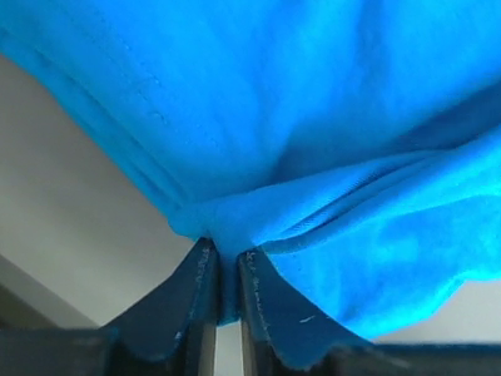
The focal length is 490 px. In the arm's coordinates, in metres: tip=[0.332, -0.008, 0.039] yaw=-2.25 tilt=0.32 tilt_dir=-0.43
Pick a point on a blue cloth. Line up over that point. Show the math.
Blue cloth: pixel (358, 82)
Where the gripper would land: (227, 249)
Gap right in the picture ≈ 0.036 m
Gap up in the picture ≈ 0.047 m
Picture right, in the arm's axes = (cos(yaw), sin(yaw)) = (cos(-2.25), sin(-2.25)) = (-0.628, -0.778)
Picture up, in the arm's axes = (-sin(yaw), cos(yaw)) = (0.778, -0.628)
Move = gap right × picture right + gap up × picture up = 0.036 × (-0.628, -0.778) + 0.047 × (0.778, -0.628) = (0.014, -0.058) m
Goal = tip + move = (0.332, -0.008) + (0.014, -0.058) = (0.346, -0.066) m
Distance to move = √(0.014² + (-0.058)²) = 0.060 m
Already lined up (within 0.02 m)? 0.060 ≥ 0.02, so no
